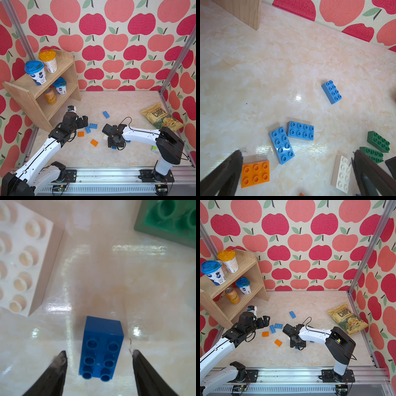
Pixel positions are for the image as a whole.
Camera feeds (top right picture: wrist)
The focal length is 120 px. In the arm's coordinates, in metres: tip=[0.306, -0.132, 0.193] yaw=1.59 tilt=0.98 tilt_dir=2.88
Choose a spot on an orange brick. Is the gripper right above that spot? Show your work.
Orange brick: at (255, 173)
Where the gripper would land: (266, 153)
Error right in the picture ≈ -0.019 m
Error up in the picture ≈ -0.031 m
Picture right, in the arm's axes = (cos(yaw), sin(yaw)) = (cos(1.59), sin(1.59)) = (-0.019, 1.000)
Picture up, in the arm's axes = (-sin(yaw), cos(yaw)) = (-1.000, -0.019)
Move = error right × picture right + error up × picture up = -0.019 × (-0.019, 1.000) + (-0.031) × (-1.000, -0.019) = (0.031, -0.018) m
Target = tip + move = (0.306, -0.132) + (0.031, -0.018) = (0.337, -0.150) m
Length of the move = √(0.031² + (-0.018)²) = 0.036 m
Lined up (within 0.02 m)? 0.036 ≥ 0.02, so no
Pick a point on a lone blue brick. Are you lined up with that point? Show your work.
Lone blue brick: at (331, 91)
Where the gripper would land: (266, 153)
Error right in the picture ≈ 0.174 m
Error up in the picture ≈ 0.153 m
Picture right, in the arm's axes = (cos(yaw), sin(yaw)) = (cos(1.59), sin(1.59)) = (-0.019, 1.000)
Picture up, in the arm's axes = (-sin(yaw), cos(yaw)) = (-1.000, -0.019)
Move = error right × picture right + error up × picture up = 0.174 × (-0.019, 1.000) + 0.153 × (-1.000, -0.019) = (-0.156, 0.171) m
Target = tip + move = (0.306, -0.132) + (-0.156, 0.171) = (0.150, 0.039) m
Length of the move = √((-0.156)² + 0.171²) = 0.231 m
Lined up (within 0.02 m)? 0.231 ≥ 0.02, so no
